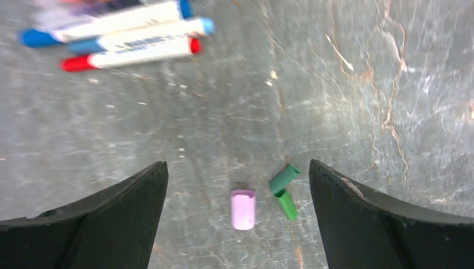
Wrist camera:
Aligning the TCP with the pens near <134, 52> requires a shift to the left.
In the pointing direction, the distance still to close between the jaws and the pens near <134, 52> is 3.7 inches.
